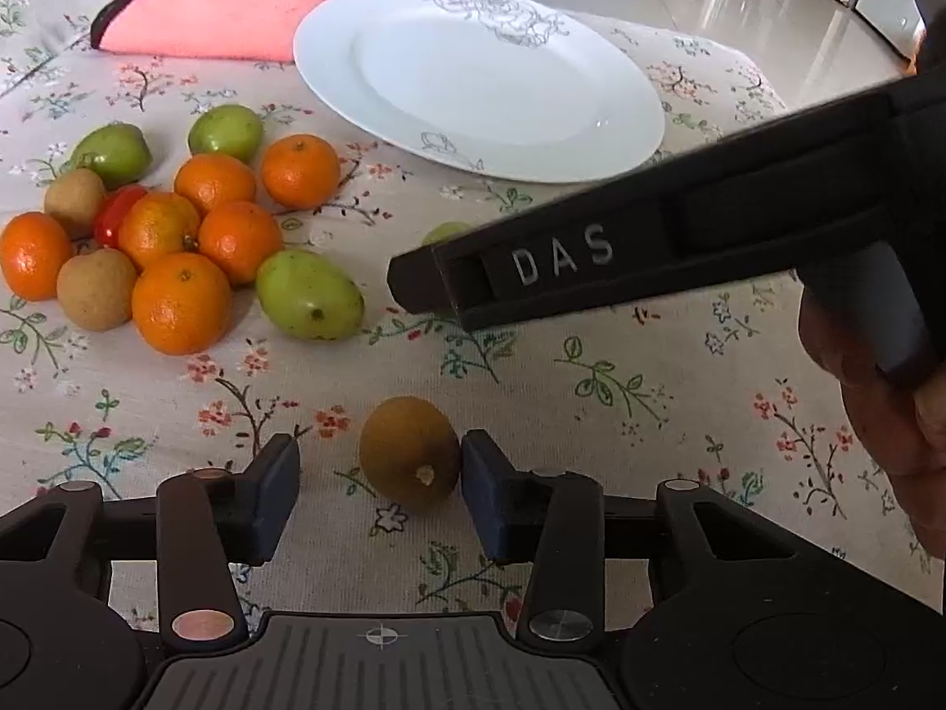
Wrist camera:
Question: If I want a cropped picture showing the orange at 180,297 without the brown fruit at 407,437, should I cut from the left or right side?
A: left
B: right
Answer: B

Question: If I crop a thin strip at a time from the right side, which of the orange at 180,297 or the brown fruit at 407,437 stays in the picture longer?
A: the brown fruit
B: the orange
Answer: B

